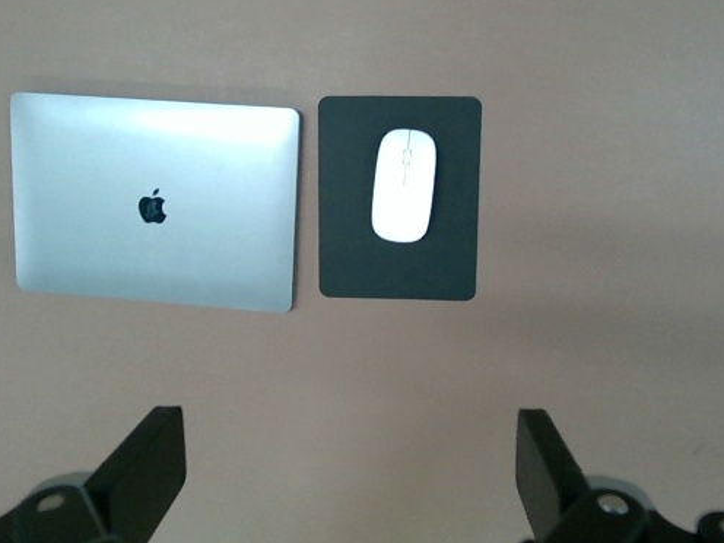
Q: Gripper-frame vertical error to the mouse seen at column 405, row 170? Report lengths in cm. Leave out the unit. Count up as positive.
A: 8.0
Q: Relative to the hand, does the mouse seen at column 405, row 170 fall on the left or right?
A: right
Q: From the camera, how far is the mouse seen at column 405, row 170? Report lengths in cm. Leave out the unit.
A: 55.7
